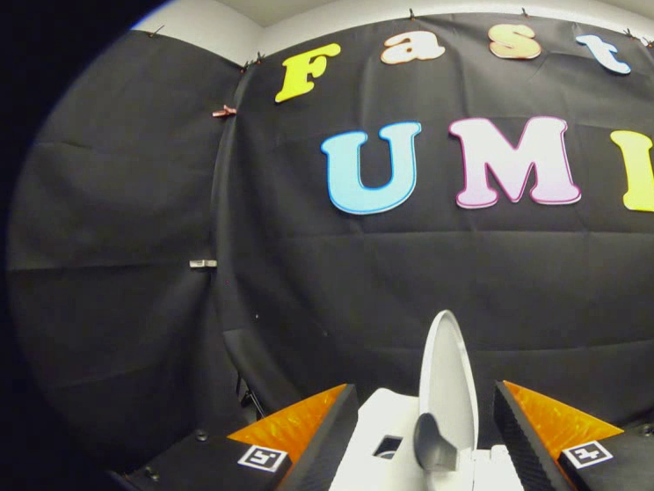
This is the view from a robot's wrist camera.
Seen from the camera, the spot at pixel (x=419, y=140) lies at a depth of 31 inches.
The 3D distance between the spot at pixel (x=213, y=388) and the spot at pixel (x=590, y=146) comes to 67 inches.
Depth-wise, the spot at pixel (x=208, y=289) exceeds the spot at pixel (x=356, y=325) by 10 inches.
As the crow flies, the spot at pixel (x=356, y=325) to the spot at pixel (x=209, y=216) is 31 inches.
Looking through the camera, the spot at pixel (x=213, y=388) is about 40 inches away.
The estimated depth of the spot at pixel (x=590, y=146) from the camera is 21 inches.
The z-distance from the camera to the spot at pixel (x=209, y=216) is 45 inches.
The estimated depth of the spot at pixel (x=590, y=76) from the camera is 21 inches.
